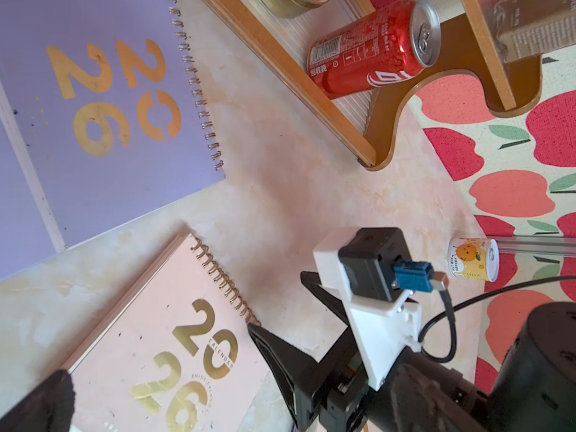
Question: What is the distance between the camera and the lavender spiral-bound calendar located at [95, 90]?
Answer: 18.2 centimetres

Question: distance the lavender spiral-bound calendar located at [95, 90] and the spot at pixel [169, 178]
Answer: 7.4 centimetres

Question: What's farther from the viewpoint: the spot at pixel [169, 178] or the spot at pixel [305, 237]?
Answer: the spot at pixel [305, 237]

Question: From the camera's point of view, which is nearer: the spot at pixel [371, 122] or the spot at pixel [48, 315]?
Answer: the spot at pixel [48, 315]

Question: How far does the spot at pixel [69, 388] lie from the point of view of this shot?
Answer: 8.4 centimetres

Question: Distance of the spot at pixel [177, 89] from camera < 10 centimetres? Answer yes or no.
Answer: no

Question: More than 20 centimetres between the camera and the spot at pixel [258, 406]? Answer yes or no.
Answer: yes

